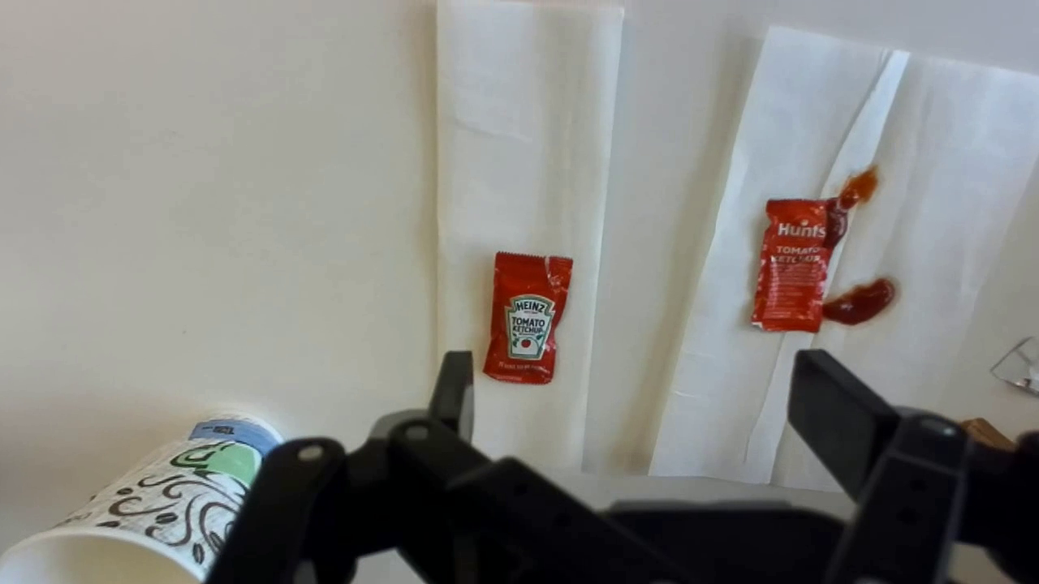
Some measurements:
how wide the red sachet located at (532, 276) is? about 35 millimetres
distance from camera to the red sachet located at (532, 276)? about 299 millimetres
Tell me the actual length of the red sachet located at (532, 276). about 70 millimetres
